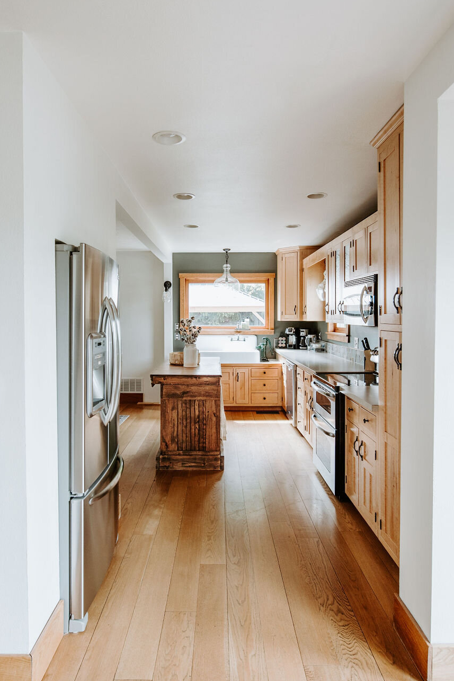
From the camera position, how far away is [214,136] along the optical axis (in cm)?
262

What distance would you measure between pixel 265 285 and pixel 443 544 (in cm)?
586

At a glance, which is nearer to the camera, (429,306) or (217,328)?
(429,306)

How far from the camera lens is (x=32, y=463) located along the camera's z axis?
5.93 ft

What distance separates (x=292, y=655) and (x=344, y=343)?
420 centimetres

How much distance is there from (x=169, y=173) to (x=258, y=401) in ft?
14.3

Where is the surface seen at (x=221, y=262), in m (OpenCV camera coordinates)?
(-0.10, -1.26, 7.48)

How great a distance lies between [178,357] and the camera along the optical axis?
16.4ft

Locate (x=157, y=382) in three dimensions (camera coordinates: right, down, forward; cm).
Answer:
(-65, 39, 436)

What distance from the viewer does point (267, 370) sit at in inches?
274

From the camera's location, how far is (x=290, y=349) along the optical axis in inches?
284

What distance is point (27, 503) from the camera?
69.2 inches

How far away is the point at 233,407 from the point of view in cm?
703

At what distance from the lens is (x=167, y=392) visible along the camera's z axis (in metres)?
4.38

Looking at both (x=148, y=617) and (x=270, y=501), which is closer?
(x=148, y=617)

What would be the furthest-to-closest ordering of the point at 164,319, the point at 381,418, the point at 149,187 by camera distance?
the point at 164,319, the point at 149,187, the point at 381,418

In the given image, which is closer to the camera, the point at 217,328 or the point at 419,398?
the point at 419,398

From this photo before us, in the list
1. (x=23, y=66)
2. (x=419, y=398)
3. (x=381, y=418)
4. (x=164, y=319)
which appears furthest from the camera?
(x=164, y=319)

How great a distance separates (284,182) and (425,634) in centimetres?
288

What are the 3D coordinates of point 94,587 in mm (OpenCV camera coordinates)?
(-652, 1208, 2304)

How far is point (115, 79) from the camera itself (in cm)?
197

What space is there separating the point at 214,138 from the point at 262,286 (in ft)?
16.1

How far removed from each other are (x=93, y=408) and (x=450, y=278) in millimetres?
1638
